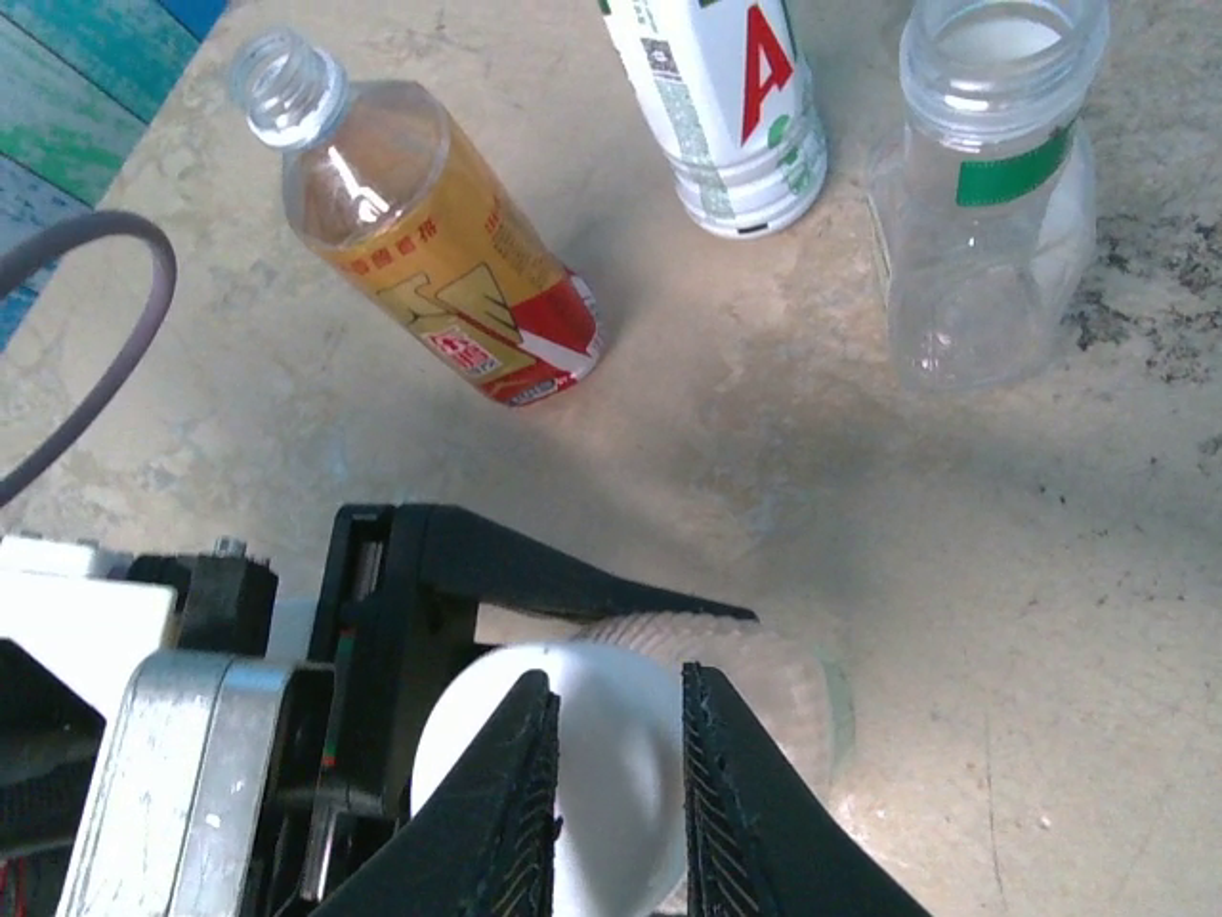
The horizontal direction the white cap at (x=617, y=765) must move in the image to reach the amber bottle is left.
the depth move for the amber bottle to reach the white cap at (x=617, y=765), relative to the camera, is closer
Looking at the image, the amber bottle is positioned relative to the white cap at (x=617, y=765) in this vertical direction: up.
